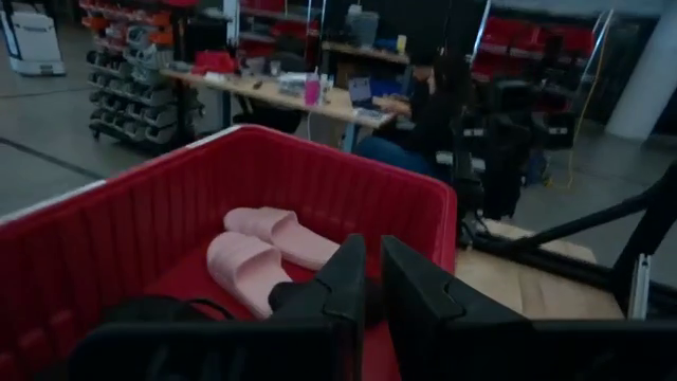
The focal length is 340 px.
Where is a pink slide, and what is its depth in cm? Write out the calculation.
Pixel: (243, 259)
Edge pixels: (229, 292), (269, 245)
Apparent span = √((269 − 229)² + (292 − 245)²) = 62 px
True span ≈ 9.6 cm
Depth = focal length × true span ÷ apparent span = 340 × 9.6 ÷ 62 = 52.6 cm
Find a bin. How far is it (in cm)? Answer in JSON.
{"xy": [107, 247], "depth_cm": 43.1}
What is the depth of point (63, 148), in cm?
299.9
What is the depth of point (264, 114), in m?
3.026
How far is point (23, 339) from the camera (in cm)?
35.8
